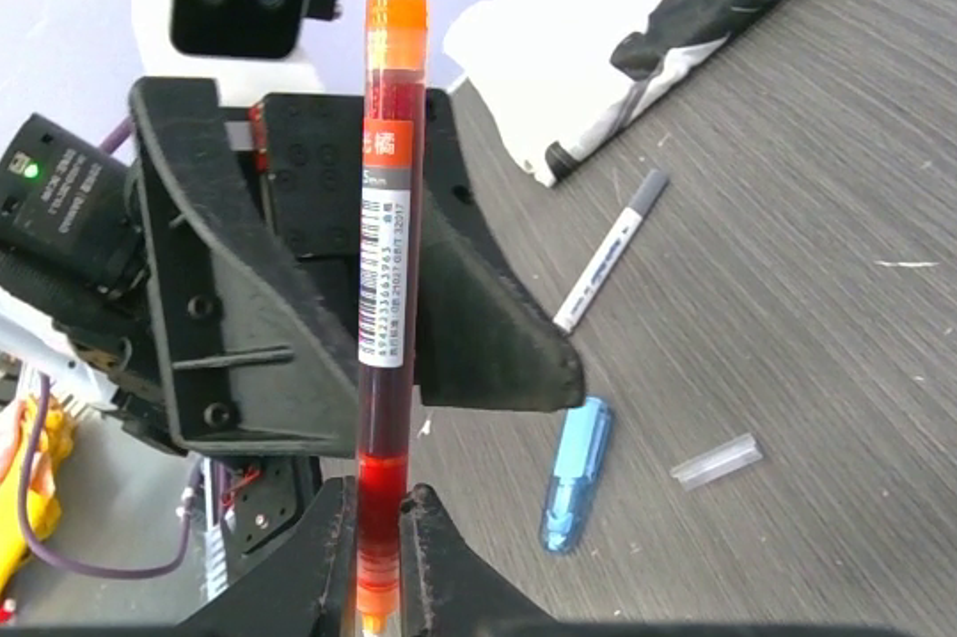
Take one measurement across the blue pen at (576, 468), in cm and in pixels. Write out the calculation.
True size: about 8.8 cm
Edge pixels: (556, 552), (594, 398)
Apparent size = sqrt((594 - 556)^2 + (552 - 398)^2) = 159 px
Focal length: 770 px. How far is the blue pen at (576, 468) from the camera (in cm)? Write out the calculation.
Depth = focal length * true size / apparent size = 770 * 8.8 / 159 = 42.6 cm
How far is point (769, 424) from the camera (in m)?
0.37
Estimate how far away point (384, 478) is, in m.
0.14
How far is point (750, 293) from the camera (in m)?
0.41
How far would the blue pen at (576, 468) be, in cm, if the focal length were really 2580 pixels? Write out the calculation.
Depth = focal length * true size / apparent size = 2580 * 8.8 / 159 = 142.8 cm
